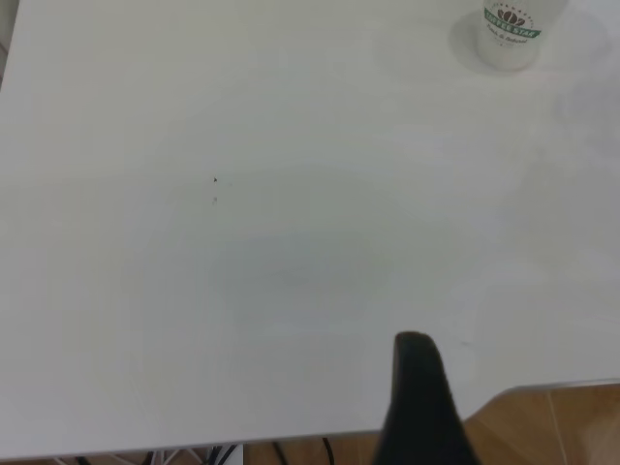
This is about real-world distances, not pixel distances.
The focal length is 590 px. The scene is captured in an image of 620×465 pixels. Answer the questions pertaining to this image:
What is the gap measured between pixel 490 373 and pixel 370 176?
0.665ft

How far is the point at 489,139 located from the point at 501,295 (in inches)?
6.27

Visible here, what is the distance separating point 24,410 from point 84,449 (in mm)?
59

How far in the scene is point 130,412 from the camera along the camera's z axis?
1.515 feet

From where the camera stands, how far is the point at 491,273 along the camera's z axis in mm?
508

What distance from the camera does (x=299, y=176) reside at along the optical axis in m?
0.553

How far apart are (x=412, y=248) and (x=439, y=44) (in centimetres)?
23.9

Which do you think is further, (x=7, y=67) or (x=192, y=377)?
(x=7, y=67)

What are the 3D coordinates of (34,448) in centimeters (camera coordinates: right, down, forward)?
(-21.3, 15.7, 45.1)

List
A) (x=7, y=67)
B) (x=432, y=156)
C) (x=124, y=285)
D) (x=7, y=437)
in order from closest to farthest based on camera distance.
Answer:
1. (x=7, y=437)
2. (x=124, y=285)
3. (x=432, y=156)
4. (x=7, y=67)

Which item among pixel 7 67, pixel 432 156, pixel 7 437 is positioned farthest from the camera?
pixel 7 67

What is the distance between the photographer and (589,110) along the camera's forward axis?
58.1cm

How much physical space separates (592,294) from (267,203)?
288mm

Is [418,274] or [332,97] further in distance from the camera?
[332,97]

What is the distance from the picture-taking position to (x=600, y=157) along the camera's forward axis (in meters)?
0.557

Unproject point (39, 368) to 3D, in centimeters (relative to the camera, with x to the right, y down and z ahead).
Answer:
(-22.1, 10.3, 47.8)

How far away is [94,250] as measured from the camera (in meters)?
0.523

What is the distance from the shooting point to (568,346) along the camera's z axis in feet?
1.575

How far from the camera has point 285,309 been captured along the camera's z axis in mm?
496

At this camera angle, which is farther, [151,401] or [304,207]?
[304,207]

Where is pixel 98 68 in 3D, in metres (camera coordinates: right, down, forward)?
(-0.223, -0.176, 0.612)

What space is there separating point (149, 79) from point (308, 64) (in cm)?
16.2

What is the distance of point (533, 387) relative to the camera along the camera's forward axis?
469mm
